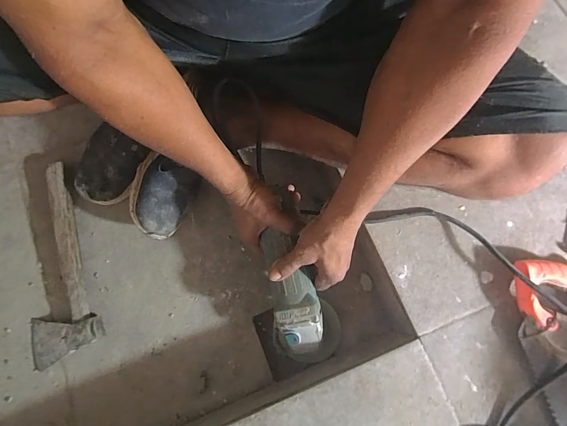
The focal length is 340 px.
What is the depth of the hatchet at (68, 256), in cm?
55.0
